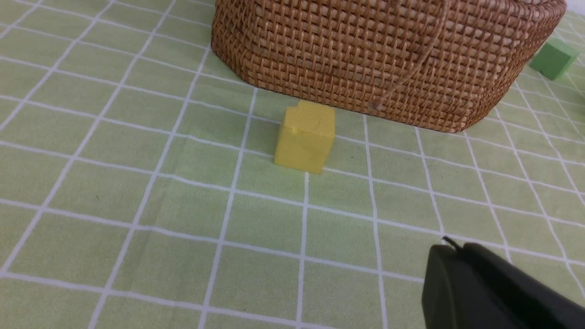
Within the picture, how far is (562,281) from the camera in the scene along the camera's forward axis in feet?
0.943

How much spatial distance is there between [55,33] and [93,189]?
0.522 feet

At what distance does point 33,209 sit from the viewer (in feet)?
0.673

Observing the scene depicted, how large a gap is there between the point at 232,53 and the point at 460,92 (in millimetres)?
185

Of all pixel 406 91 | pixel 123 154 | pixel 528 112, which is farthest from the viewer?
pixel 528 112

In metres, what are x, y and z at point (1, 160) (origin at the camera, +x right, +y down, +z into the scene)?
(-0.156, -0.005, 0.219)

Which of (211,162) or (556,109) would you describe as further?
(556,109)

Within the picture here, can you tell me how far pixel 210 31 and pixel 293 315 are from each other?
10.91 inches

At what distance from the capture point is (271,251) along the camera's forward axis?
0.230 metres

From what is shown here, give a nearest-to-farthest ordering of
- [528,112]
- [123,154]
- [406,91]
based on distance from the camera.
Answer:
[123,154] → [406,91] → [528,112]

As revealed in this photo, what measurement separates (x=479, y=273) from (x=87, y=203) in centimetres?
19.3

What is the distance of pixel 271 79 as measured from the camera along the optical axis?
1.089 ft

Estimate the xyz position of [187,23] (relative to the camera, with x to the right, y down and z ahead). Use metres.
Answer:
(-0.099, -0.133, 0.379)

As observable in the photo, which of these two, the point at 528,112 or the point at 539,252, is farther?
the point at 528,112

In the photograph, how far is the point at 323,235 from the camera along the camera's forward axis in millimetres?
249

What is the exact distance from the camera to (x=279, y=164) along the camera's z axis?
28.1 cm

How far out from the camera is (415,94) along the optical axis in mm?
331

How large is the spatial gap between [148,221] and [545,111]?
0.454 metres

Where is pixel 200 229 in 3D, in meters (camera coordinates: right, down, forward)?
(-0.052, 0.033, 0.226)

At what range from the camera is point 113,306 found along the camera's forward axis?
0.185 m

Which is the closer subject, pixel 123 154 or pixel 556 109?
pixel 123 154

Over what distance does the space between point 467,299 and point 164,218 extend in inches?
6.81

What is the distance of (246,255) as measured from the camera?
224mm
